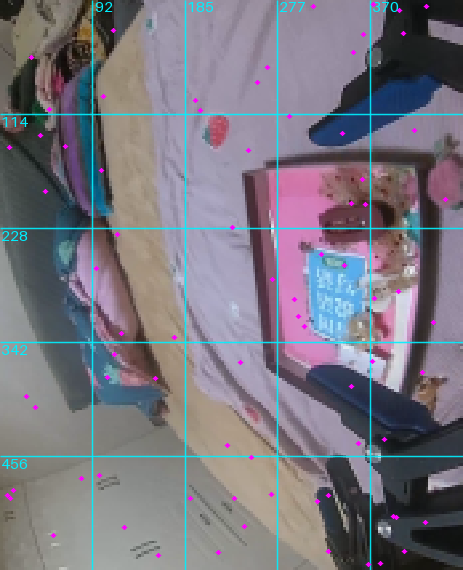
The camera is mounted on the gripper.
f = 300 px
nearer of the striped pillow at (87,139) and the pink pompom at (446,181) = pink pompom
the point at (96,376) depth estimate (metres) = 1.35
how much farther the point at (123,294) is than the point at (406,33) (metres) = 1.23
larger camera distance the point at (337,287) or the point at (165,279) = point at (165,279)
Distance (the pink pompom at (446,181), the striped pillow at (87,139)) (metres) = 1.15
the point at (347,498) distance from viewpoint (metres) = 0.16
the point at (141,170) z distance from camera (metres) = 0.74
